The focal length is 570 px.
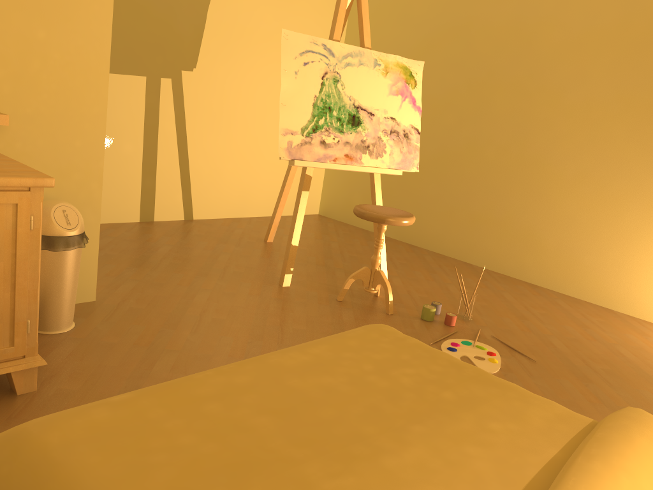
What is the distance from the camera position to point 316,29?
511 centimetres

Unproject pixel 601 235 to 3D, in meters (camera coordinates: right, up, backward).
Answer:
(1.93, 0.07, -3.97)

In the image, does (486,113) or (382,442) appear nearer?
(382,442)

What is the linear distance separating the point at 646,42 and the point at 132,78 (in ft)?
11.4

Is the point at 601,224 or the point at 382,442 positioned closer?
the point at 382,442

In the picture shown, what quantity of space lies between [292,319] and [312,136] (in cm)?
110

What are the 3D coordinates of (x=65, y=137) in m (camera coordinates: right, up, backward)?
(-1.11, 0.46, -2.40)

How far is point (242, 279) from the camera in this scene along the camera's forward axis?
11.0ft

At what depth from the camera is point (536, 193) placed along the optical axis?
14.0ft

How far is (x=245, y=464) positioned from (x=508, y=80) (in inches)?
159

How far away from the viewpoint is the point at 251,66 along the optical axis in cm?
470

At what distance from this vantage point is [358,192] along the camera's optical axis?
5.42 metres

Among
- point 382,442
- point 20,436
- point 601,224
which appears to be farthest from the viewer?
point 601,224

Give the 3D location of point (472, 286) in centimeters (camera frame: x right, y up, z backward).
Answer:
(102, -29, -398)

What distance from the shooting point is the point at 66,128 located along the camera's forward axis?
239cm

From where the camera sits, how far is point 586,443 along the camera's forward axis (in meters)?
1.13

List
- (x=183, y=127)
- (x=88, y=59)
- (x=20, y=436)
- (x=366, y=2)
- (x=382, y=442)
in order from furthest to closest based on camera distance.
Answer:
(x=183, y=127) → (x=366, y=2) → (x=88, y=59) → (x=382, y=442) → (x=20, y=436)

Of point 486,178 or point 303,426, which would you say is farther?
point 486,178

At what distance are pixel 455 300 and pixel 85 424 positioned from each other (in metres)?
2.87

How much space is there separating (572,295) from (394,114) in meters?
1.89

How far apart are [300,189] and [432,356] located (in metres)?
1.94

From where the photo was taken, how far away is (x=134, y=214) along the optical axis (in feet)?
14.1

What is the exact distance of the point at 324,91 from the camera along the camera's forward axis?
3.31m
